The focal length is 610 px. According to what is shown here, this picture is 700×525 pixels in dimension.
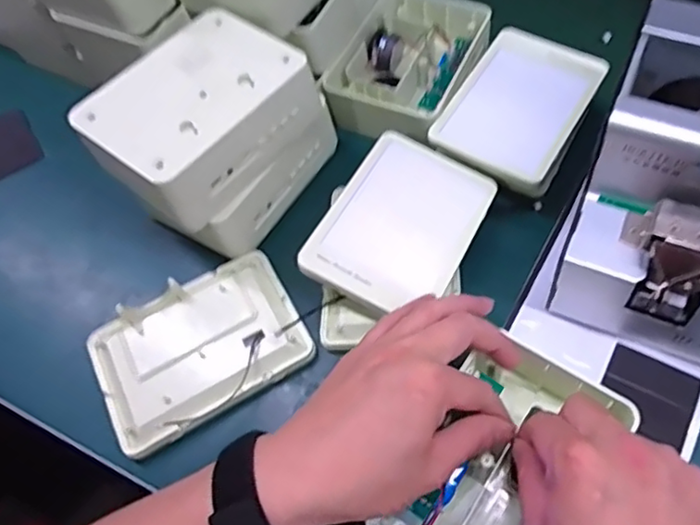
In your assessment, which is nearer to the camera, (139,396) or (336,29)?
(139,396)

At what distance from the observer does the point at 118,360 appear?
447 mm

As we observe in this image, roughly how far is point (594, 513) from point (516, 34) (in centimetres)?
38.7

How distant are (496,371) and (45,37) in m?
0.49

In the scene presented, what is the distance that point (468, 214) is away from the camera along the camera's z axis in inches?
17.51

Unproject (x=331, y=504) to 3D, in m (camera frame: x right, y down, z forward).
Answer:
(-0.007, 0.113, 0.295)

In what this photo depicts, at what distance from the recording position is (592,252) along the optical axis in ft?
1.18

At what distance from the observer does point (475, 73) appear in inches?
19.39

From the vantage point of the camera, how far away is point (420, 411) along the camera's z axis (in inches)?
11.89

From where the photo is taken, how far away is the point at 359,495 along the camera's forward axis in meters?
0.29

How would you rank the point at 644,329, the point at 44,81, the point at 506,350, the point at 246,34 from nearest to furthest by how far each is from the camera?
the point at 506,350, the point at 644,329, the point at 246,34, the point at 44,81

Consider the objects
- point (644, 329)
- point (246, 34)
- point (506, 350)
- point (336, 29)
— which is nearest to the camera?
point (506, 350)

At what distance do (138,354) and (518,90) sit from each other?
351 millimetres

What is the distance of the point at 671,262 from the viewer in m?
0.34

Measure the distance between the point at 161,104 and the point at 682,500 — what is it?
38.3 cm

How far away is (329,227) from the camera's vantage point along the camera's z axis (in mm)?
435

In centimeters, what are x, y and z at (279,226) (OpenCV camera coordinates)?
(-5.5, -3.0, 50.3)

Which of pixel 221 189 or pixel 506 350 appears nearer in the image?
pixel 506 350

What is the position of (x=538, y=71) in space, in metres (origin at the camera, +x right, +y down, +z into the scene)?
(0.157, -0.159, 0.483)

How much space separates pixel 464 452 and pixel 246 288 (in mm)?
208

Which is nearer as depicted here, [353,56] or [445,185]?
[445,185]

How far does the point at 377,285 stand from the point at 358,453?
0.14 m

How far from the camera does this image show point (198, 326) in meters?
0.45
